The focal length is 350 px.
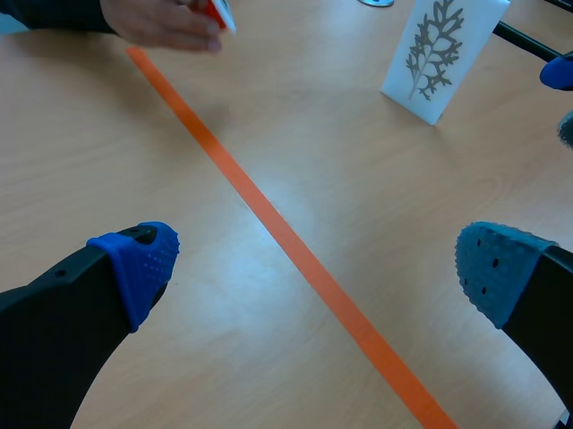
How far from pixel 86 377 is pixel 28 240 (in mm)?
259

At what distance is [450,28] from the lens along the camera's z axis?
36.0cm

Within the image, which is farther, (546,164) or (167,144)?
(546,164)

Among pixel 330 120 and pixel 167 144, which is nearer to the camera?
pixel 167 144

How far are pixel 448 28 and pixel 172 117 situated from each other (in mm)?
304

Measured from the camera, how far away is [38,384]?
64mm

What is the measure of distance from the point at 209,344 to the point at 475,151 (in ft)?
1.130

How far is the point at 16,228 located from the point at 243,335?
205 mm

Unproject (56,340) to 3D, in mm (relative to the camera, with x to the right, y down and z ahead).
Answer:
(-46, 23, 68)

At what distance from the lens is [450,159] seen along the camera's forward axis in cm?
38.1

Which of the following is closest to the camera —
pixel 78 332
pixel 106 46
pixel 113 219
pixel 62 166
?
pixel 78 332

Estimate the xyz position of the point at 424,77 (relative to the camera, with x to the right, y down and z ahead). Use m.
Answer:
(0.155, -0.165, 0.400)

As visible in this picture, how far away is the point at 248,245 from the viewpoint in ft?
0.975

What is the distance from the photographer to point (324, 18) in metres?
0.519

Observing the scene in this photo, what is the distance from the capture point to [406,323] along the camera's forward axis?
0.273 metres

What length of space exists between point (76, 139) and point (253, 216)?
0.194 m

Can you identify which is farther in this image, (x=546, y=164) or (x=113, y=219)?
(x=546, y=164)

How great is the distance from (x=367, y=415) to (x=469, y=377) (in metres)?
0.084

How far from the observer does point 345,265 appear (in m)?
0.296

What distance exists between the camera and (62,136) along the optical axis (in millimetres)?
342

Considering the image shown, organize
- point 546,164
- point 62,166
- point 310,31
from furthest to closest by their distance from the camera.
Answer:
point 310,31, point 546,164, point 62,166

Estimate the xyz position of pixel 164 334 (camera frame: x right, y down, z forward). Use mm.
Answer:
(-89, 81, 249)

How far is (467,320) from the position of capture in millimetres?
280
